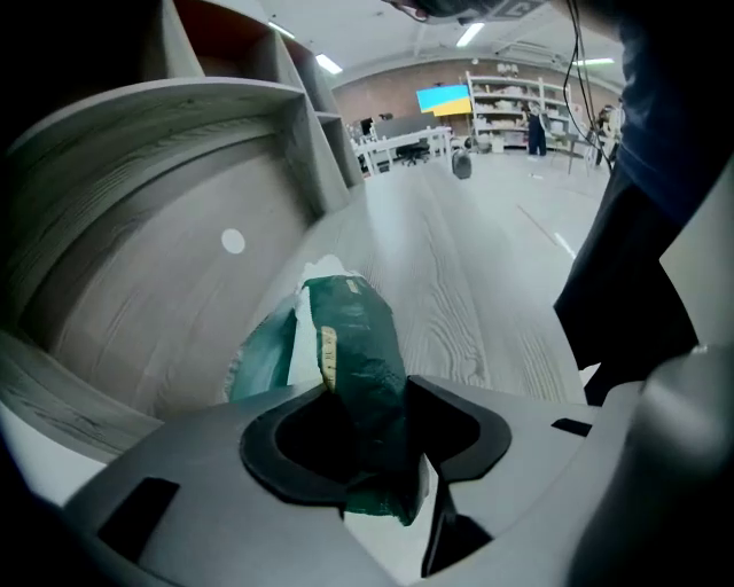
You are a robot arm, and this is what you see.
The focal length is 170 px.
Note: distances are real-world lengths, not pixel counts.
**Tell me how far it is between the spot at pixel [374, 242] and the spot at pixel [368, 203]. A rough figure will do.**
9 inches

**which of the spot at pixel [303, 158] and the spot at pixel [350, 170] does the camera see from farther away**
the spot at pixel [350, 170]

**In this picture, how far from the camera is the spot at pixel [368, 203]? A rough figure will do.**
18 inches

